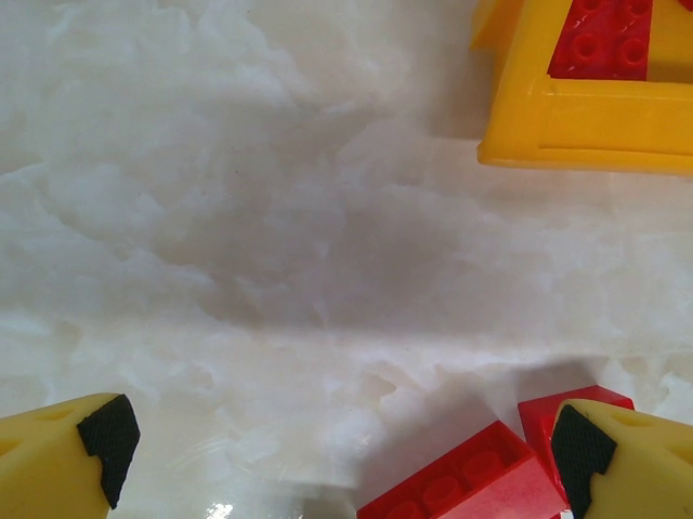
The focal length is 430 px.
the pale marbled tabletop at <217, 216> ↔ the point at <86, 207> distance (centimetres): 5.3
estimated depth of the point at <86, 207> (centimetres): 16.7
distance camera to the point at <410, 140> (centimetres): 16.6
farther from camera (the pale marbled tabletop at <217, 216> vs the point at <661, 135>): pale marbled tabletop at <217, 216>
range the point at <661, 135> to the point at <410, 140> (centimetres): 8.0
the point at <468, 238> depth (from camera) (centimetres): 16.3
straight-line distance the point at <75, 95> to the point at <468, 238> (centimetres): 16.6
